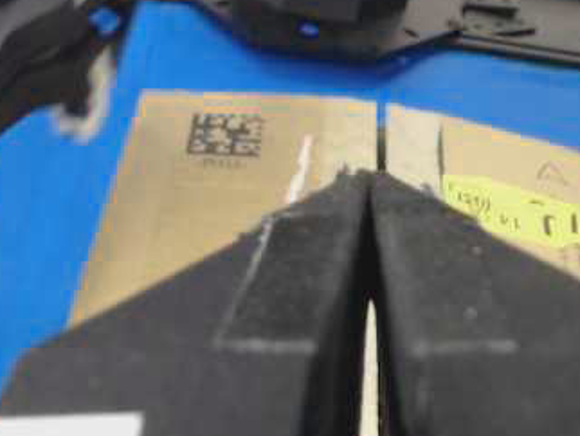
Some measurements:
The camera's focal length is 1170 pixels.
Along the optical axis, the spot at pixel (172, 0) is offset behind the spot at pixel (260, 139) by thirteen inches.
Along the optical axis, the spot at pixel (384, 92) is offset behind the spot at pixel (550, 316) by twenty-six inches.
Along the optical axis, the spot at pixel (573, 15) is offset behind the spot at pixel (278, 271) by thirty-one inches.
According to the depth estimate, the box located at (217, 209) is eighteen inches from the camera.
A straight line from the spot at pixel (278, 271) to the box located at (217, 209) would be fourteen inches long.
